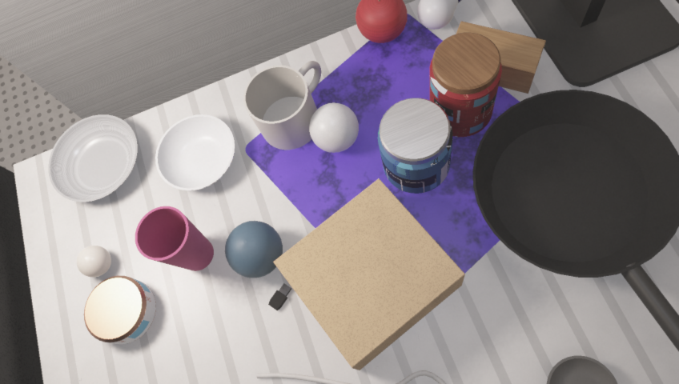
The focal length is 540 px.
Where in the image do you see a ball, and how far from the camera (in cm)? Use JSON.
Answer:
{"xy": [94, 261], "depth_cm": 71.3}

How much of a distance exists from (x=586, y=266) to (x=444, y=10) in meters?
0.389

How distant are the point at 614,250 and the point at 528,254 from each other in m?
0.108

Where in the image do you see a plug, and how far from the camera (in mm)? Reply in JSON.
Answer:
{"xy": [279, 297], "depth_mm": 690}

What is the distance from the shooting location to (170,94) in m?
1.200

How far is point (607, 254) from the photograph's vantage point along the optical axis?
2.129ft

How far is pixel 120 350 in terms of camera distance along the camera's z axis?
0.706 m

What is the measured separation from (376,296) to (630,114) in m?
0.387

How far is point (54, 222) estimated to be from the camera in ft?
2.582

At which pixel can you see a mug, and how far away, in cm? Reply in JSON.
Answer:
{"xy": [280, 102], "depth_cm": 79.3}

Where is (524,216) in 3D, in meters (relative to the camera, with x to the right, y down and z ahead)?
(0.233, 0.031, 0.680)

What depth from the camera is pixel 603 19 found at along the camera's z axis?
2.466 ft

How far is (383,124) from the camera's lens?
639 mm

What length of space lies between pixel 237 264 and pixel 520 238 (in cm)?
34.9

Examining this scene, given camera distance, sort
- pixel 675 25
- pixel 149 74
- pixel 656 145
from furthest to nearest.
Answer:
pixel 149 74
pixel 675 25
pixel 656 145

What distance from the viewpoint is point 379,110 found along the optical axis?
767 mm

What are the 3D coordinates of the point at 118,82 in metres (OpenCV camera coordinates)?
(-0.452, -0.224, 1.110)

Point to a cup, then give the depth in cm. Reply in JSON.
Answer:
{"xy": [168, 237], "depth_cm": 70.0}

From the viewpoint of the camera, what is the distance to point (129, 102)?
117.4cm

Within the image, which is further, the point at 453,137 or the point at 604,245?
the point at 453,137

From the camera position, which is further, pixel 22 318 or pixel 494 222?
pixel 22 318
